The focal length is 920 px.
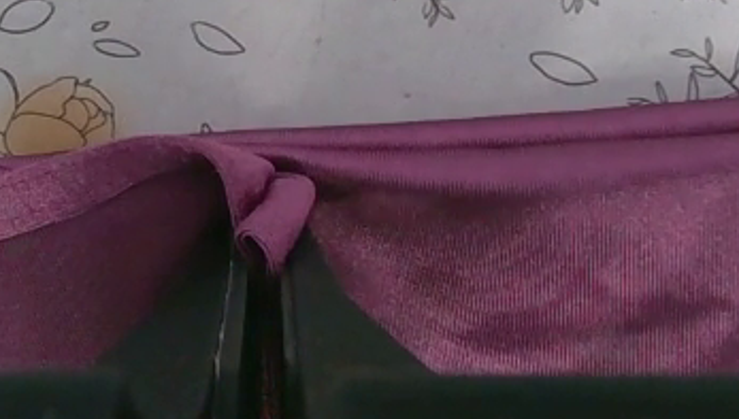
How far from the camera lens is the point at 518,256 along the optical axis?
0.503ft

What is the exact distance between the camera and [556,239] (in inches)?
6.00

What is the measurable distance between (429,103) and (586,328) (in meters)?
0.046

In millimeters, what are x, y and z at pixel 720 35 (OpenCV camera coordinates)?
(56, -28, 150)

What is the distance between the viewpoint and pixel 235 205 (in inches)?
5.52

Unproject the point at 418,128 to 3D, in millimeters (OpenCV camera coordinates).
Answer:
(8, -13, 150)

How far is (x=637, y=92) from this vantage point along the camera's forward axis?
15.3cm

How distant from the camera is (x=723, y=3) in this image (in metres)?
0.148

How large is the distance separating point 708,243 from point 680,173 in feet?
0.043

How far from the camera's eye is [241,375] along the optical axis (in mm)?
83

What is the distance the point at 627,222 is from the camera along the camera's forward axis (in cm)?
15.2

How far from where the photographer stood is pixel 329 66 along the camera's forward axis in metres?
0.147

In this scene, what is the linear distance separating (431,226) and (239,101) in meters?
0.037

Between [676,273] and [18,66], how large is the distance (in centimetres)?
11.2

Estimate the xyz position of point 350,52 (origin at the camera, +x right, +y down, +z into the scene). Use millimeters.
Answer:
(-3, -25, 146)

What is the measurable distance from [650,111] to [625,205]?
1.6 centimetres

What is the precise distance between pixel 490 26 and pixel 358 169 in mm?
31

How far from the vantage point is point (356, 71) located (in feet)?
0.484
